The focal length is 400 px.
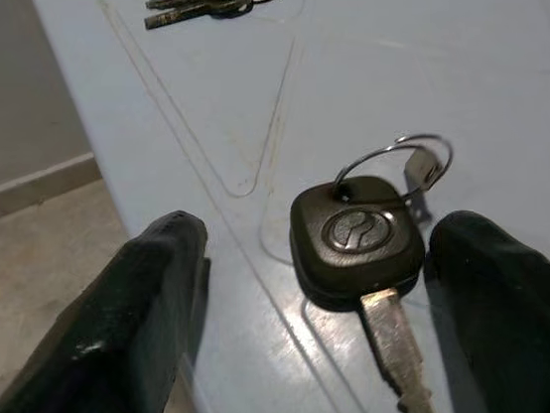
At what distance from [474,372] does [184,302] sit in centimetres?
6.4

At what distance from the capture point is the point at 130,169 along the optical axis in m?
0.130

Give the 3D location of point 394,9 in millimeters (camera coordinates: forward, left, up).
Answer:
(174, -53, 87)

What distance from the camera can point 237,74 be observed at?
0.154 metres

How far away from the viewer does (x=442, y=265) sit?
0.318 feet

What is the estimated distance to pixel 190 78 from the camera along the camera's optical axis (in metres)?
0.154

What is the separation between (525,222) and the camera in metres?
0.111

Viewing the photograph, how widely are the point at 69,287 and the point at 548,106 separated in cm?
93.6

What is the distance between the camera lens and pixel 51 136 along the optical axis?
2.920ft

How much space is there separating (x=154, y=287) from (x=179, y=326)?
2.2 centimetres

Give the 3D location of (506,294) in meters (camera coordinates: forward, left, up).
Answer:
(0.068, -0.040, -0.015)

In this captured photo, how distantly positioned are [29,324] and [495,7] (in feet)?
3.164

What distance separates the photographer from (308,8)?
0.176 m

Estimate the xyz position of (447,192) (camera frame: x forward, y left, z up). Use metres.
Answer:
(0.118, -0.051, 0.004)

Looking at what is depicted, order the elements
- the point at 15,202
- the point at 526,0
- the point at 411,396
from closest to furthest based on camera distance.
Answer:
the point at 411,396, the point at 526,0, the point at 15,202

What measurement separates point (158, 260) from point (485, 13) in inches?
6.85

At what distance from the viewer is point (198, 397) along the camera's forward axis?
8.9 cm

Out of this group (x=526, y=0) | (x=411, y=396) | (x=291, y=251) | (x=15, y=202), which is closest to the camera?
(x=411, y=396)

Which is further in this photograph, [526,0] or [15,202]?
[15,202]

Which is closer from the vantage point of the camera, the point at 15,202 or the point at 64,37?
the point at 64,37

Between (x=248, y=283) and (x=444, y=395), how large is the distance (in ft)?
0.173

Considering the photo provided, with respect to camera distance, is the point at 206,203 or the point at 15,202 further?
the point at 15,202

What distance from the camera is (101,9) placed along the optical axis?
18.4cm
